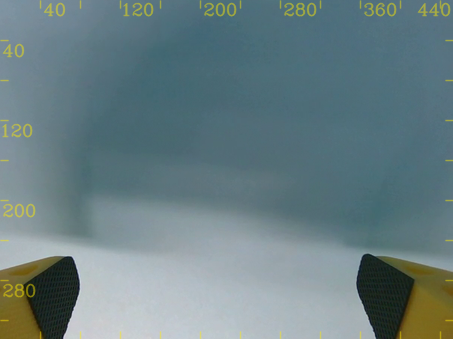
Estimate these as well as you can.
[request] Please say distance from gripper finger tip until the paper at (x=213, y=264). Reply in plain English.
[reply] The paper at (x=213, y=264) is 17 mm away.
